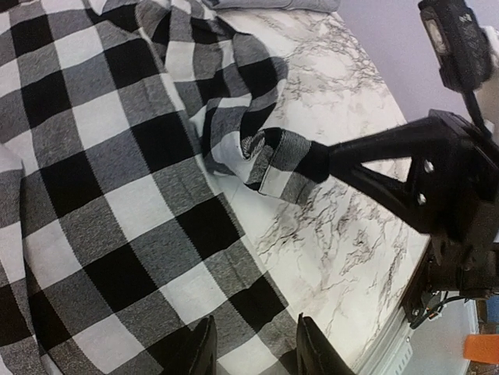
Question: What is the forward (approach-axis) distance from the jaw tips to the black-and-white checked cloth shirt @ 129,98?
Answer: 14.0 cm.

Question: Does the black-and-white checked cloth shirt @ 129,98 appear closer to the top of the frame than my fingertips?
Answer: Yes.

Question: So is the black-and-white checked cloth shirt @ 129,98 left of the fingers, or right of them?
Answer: Left.

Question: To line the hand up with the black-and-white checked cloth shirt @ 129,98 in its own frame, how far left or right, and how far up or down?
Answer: Left 10.3 cm, up 7.8 cm.

